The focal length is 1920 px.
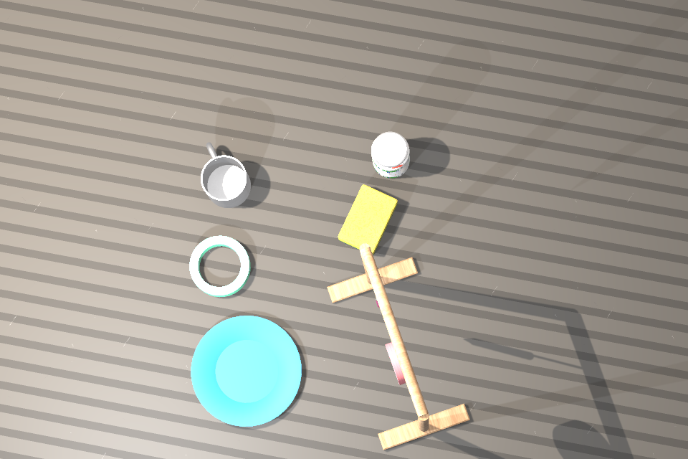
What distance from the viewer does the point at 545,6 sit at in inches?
136.03

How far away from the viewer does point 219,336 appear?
3.382 meters

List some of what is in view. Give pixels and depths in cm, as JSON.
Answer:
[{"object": "jar", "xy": [390, 155], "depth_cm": 331.4}, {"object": "mug", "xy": [225, 180], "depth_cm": 343.0}]

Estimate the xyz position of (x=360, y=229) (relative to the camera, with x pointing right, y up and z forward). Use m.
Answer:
(0.028, 0.001, 3.374)

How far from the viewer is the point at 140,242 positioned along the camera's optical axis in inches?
134.81

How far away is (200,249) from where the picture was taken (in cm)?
339.4

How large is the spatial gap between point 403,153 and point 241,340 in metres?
0.439

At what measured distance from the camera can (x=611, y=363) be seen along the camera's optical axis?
335.7 centimetres

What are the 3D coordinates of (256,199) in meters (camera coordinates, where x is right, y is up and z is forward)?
(-0.156, 0.053, 3.427)

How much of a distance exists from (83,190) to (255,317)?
389 millimetres

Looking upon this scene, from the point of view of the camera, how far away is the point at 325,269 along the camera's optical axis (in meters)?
3.403

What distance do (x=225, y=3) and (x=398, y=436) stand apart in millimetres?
843

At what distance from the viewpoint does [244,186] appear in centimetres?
334.9

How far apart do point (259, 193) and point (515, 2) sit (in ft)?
1.891

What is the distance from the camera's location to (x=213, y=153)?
337.0 centimetres
